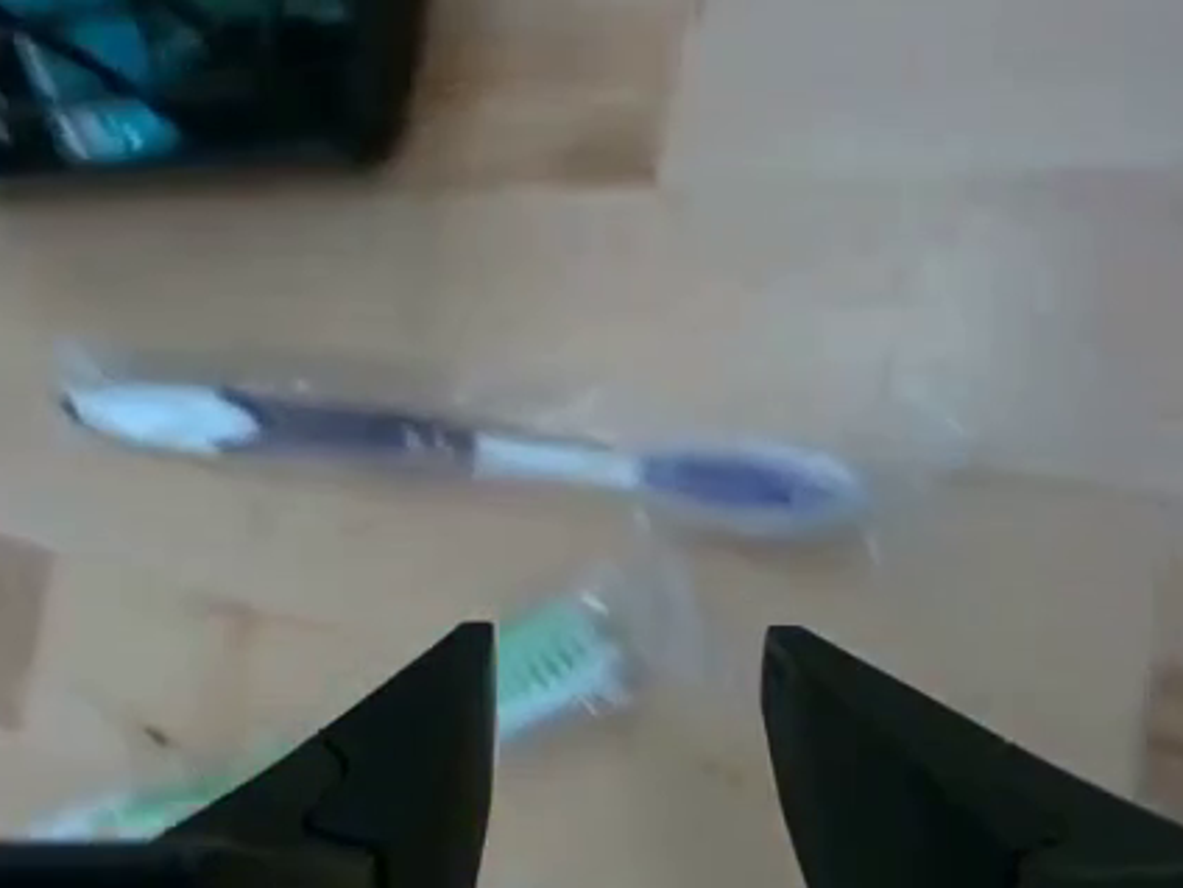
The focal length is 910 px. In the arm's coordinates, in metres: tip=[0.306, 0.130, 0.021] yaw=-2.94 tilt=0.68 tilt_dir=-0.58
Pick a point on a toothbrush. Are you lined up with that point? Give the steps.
Toothbrush: at (763, 490)
Going straight down, the gripper lands at: (729, 646)
Gap right in the image ≈ 0.006 m
Gap up in the image ≈ 0.024 m
Image right, in the arm's axes = (cos(yaw), sin(yaw)) = (cos(-2.94), sin(-2.94)) = (-0.980, -0.200)
Image up, in the arm's axes = (-sin(yaw), cos(yaw)) = (0.200, -0.980)
Move = gap right × image right + gap up × image up = 0.006 × (-0.980, -0.200) + 0.024 × (0.200, -0.980) = (-0.001, -0.025) m
Target = tip + move = (0.306, 0.130) + (-0.001, -0.025) = (0.305, 0.105) m
Distance to move = √((-0.001)² + (-0.025)²) = 0.025 m
Lined up (within 0.02 m)? 0.025 ≥ 0.02, so no
